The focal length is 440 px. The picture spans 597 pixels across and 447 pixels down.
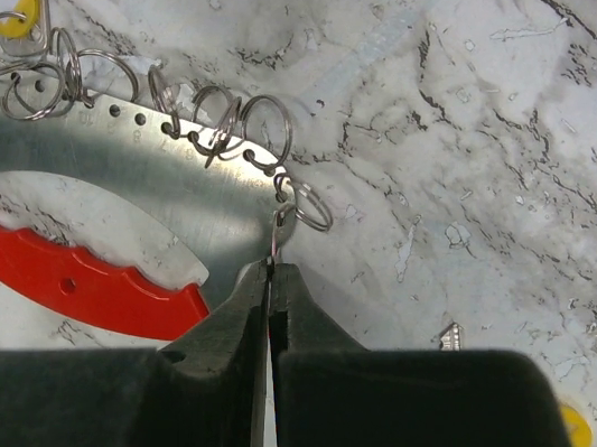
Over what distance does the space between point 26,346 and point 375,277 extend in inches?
5.99

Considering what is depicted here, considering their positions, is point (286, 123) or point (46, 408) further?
point (286, 123)

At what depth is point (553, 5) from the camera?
4.80 inches

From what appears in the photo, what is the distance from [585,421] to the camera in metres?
0.149

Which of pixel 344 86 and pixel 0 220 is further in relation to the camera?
pixel 0 220

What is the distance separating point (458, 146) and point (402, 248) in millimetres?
37

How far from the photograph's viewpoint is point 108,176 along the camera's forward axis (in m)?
0.160

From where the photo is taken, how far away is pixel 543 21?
12.3cm

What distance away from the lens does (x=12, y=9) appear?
5.93 inches

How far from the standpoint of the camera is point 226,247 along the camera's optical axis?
15.8 centimetres

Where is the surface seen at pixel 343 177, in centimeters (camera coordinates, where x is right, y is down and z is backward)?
(1.5, -1.5, -14.4)

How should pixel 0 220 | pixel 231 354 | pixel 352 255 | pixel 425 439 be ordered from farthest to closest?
pixel 0 220 → pixel 352 255 → pixel 231 354 → pixel 425 439

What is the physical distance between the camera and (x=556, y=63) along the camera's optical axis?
125 millimetres

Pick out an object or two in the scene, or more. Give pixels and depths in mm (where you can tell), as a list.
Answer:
- crescent metal plate (174,186): 156 mm
- end keyring (302,201)
- red grip (67,270): 170 mm

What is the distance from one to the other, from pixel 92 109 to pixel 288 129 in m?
0.072

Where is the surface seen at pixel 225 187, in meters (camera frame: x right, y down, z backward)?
(-0.025, -0.012, -0.152)

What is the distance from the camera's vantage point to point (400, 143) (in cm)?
13.9

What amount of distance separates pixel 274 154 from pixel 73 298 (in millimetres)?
100
